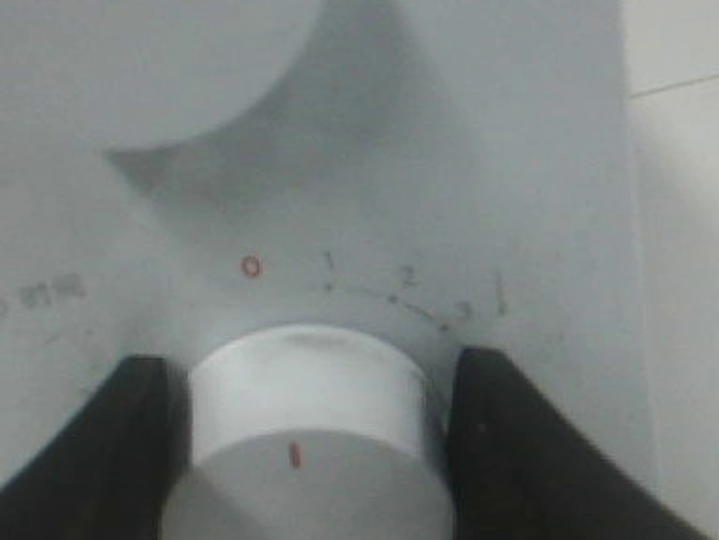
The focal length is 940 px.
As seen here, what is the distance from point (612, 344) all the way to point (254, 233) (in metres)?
0.05

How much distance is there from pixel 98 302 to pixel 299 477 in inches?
1.28

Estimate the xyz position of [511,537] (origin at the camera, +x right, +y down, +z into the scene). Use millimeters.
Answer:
(15, 26, 96)

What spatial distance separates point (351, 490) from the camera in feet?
0.37

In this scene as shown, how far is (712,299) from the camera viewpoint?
29.5cm

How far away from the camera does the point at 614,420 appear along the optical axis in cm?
13.7

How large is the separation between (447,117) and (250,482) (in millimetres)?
48

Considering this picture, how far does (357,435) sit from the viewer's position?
0.11 meters

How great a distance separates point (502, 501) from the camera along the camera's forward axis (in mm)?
98

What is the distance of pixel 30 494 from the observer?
3.28 inches

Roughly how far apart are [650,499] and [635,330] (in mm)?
41

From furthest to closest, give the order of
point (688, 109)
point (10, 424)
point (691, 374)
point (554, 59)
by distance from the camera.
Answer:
point (688, 109) > point (691, 374) > point (10, 424) > point (554, 59)

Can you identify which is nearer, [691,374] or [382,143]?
[382,143]

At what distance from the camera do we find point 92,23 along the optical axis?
7.8 cm

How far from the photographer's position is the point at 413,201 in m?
0.11

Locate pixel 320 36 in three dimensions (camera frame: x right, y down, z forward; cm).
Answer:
(-0.4, -2.5, 9.8)

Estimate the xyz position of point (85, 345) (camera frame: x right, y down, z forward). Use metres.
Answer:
(-0.035, 0.010, 0.120)

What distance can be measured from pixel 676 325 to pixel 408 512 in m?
0.20

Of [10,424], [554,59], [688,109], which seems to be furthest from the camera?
[688,109]

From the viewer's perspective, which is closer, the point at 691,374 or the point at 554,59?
the point at 554,59

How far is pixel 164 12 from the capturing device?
0.08 metres

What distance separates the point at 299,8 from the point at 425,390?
0.196ft
